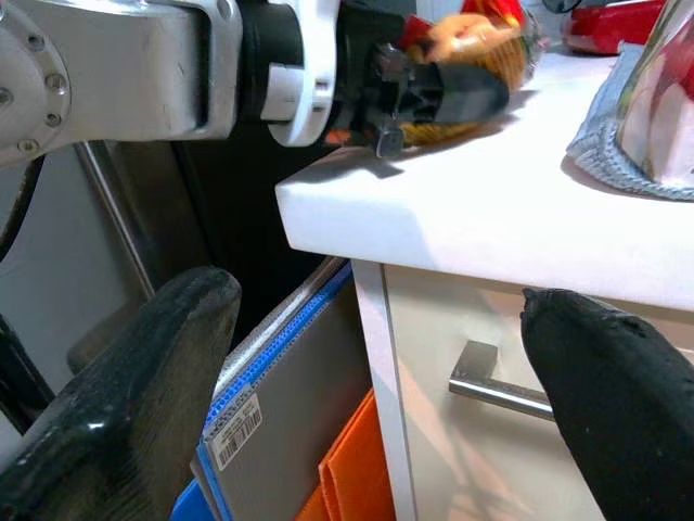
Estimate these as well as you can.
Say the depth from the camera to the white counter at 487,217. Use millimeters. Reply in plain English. Roughly 174 millimeters.
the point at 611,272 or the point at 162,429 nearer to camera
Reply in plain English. The point at 162,429.
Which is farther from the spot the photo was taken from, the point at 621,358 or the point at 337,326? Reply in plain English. My answer is the point at 337,326.
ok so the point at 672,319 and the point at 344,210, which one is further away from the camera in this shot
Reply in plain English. That would be the point at 344,210.
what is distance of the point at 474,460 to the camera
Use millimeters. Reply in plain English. It's about 275 millimeters away.
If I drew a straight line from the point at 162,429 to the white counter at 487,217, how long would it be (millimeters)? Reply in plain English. Around 143 millimeters, point to point.
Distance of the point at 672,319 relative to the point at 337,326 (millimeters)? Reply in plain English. 180 millimeters or so.
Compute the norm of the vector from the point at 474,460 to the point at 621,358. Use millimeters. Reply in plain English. Straight line: 237 millimeters.
